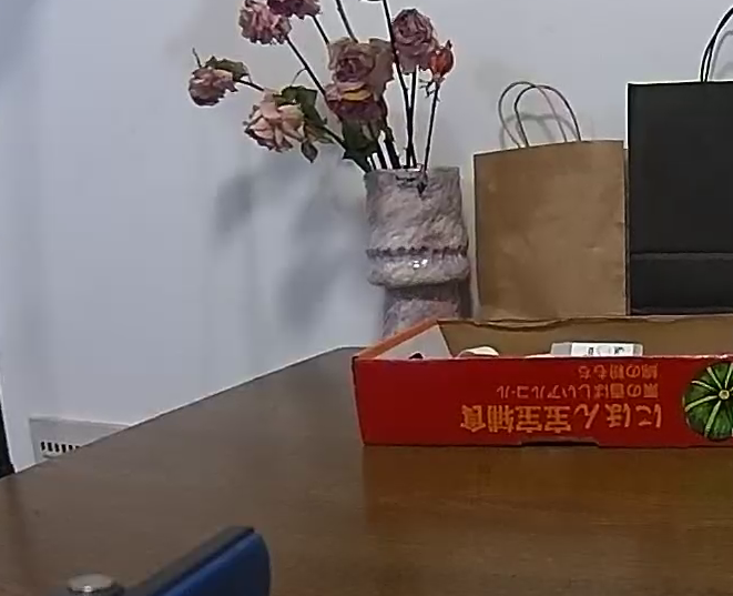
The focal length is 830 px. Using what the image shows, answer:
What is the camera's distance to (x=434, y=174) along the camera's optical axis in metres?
1.023

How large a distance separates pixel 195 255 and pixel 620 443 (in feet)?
2.968

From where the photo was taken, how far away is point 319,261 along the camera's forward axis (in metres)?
1.235

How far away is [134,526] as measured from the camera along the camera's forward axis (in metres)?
0.517

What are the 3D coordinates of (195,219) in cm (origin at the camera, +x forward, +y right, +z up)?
(133.6, -28.3, 12.9)

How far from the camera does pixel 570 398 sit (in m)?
0.599

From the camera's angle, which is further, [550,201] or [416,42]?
[550,201]

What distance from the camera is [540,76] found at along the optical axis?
104.9 cm

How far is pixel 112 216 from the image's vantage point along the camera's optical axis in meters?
1.422

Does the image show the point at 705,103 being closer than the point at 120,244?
Yes

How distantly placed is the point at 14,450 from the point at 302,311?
2.662 feet

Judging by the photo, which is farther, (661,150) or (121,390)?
(121,390)

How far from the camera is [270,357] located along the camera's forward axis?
4.252 feet

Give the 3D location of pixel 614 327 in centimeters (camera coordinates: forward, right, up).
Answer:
(79.8, 24.7, -2.9)

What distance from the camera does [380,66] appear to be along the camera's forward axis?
946 mm

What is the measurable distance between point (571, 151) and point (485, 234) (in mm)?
159

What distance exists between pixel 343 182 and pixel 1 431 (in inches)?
24.65
